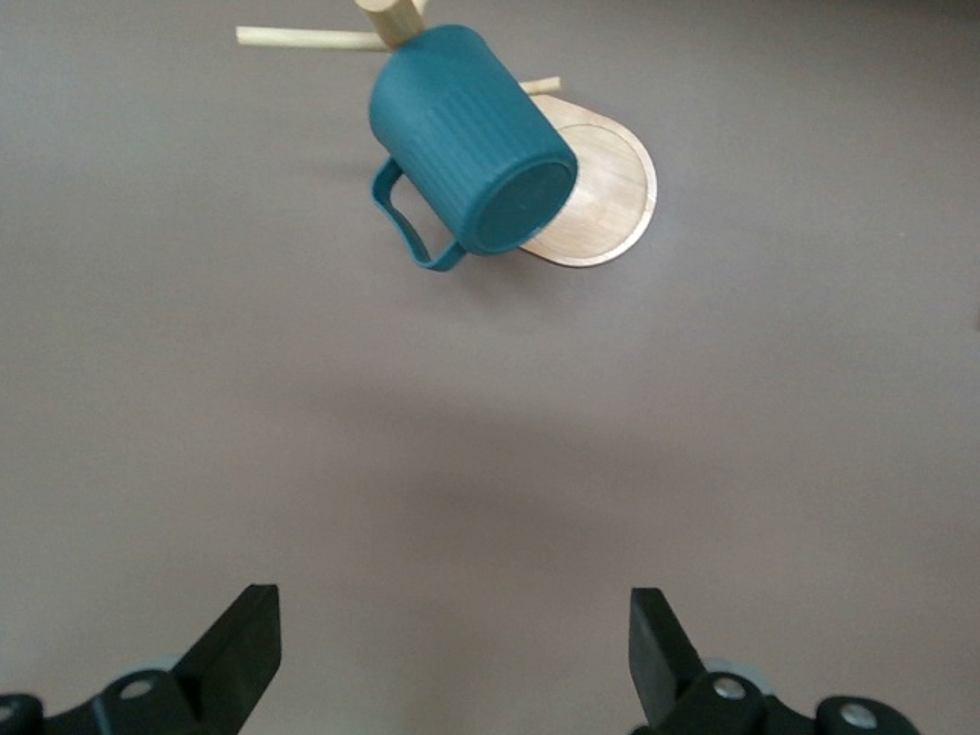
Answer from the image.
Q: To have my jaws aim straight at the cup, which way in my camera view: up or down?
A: Up
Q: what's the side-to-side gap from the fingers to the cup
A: Left 0.9 cm
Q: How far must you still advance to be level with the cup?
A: 15.0 cm
